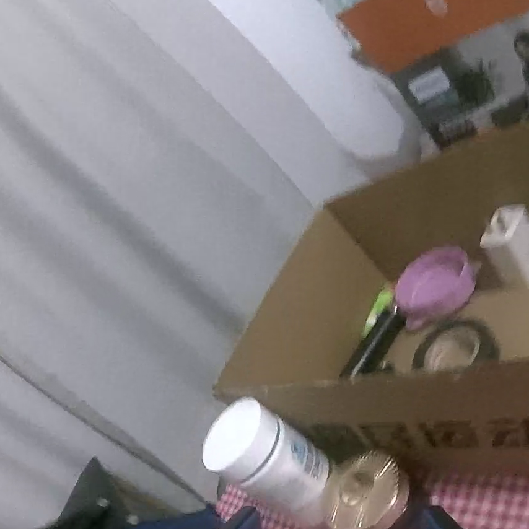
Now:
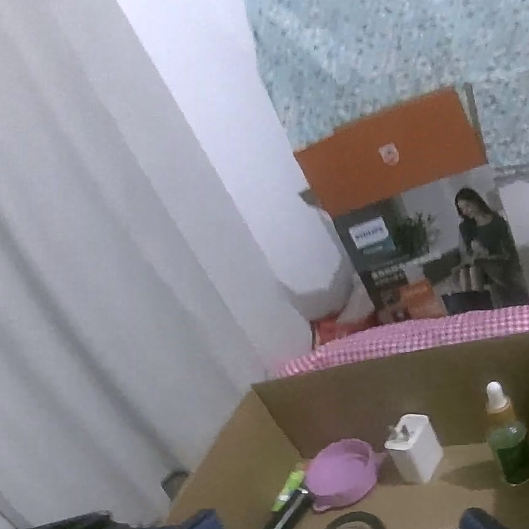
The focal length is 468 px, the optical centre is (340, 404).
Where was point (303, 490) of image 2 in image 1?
[393, 307]
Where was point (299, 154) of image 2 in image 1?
[343, 15]
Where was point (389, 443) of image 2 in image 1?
[484, 240]
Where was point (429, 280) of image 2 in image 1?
[500, 128]
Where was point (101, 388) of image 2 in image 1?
[172, 277]
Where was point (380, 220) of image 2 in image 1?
[439, 71]
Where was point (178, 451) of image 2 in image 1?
hidden
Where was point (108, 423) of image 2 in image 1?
[183, 311]
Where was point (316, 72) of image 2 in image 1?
out of view
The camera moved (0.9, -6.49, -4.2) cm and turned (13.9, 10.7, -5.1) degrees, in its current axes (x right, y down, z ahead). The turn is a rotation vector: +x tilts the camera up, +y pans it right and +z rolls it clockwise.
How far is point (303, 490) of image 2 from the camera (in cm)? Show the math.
Match in image 1: (393, 307)
Lens distortion: small
Without the rotation = (393, 307) rotated by (-13.9, -10.7, 5.1) degrees = (308, 423)
Shift in y = 423 - 490 = -67 px
Pixels from centre = 423 - 404 = 19 px
Depth = (focal length × move down - pixels from centre × move ahead) / shift = (468 × (-6.49) - 19 × (-4.2)) / (-67) = (-3037.32 - (-79.8)) / (-67) = -2957.52 / (-67) = 44.1 cm
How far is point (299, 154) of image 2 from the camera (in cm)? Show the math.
Match in image 1: (343, 15)
Lens distortion: too large to triangulate
Estimated depth ≈ 97.5 cm
